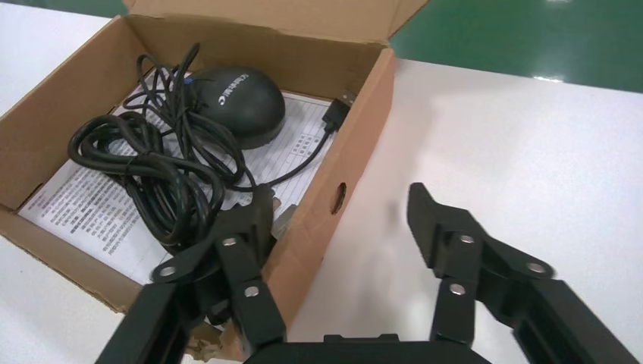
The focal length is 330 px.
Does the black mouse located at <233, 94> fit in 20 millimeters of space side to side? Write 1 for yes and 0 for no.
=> 0
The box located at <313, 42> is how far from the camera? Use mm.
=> Somewhere near 211 millimeters.
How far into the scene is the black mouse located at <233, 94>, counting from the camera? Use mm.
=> Approximately 212 millimeters.
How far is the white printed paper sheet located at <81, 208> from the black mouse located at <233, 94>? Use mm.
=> I'd say 138 millimeters.
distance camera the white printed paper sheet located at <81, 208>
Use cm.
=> It's about 23 centimeters away.
